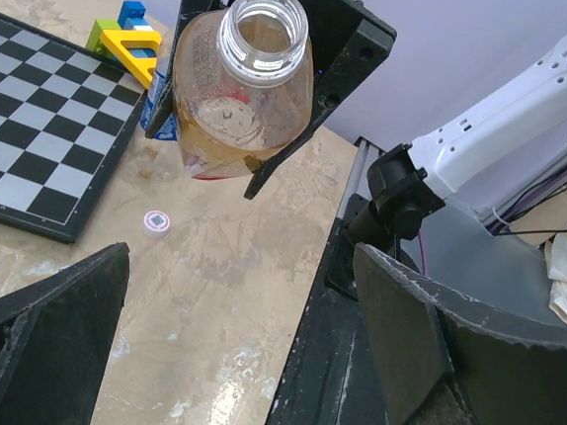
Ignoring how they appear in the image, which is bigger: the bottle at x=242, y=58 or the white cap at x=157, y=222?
bottle
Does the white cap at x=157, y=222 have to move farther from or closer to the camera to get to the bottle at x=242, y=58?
closer
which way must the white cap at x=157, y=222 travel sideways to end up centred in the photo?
right
